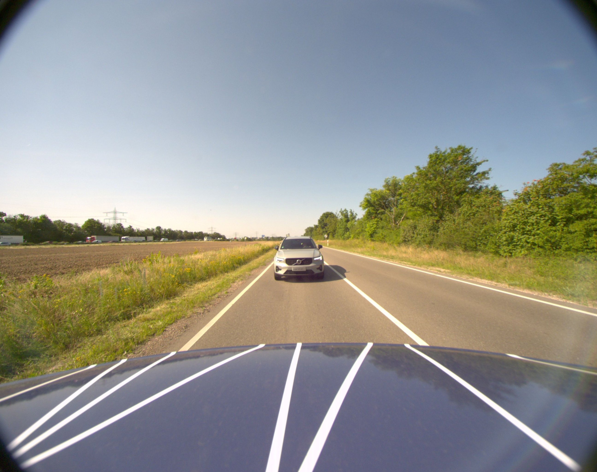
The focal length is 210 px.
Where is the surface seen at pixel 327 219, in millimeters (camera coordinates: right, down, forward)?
(7250, -4912, 53786)

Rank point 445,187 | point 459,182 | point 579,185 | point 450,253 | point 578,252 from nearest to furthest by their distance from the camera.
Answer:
point 578,252, point 579,185, point 450,253, point 459,182, point 445,187

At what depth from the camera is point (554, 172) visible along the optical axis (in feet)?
25.2

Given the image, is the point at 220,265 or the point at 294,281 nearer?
the point at 294,281

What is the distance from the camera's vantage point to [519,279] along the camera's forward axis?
743 centimetres

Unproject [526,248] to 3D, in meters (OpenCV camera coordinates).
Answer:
(9.19, 0.40, 8.50)

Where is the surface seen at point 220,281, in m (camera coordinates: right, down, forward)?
(-3.42, 1.85, 9.10)

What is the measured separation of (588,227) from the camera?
6.77m

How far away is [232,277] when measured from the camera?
31.8ft

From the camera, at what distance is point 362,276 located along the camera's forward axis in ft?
28.8

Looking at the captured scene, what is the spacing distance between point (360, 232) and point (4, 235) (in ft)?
389

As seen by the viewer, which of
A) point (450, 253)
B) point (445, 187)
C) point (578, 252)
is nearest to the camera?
point (578, 252)

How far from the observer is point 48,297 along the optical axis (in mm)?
5228

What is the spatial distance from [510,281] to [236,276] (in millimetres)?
10419

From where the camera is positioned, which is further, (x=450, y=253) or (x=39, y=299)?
(x=450, y=253)

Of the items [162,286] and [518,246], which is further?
[518,246]

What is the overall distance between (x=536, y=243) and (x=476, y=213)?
13.4 ft

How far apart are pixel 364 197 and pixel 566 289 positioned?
71.6 feet

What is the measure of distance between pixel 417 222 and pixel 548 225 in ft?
32.0

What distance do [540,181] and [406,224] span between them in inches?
337

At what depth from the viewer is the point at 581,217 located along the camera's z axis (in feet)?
22.8

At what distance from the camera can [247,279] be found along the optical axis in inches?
344

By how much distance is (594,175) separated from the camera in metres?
6.39
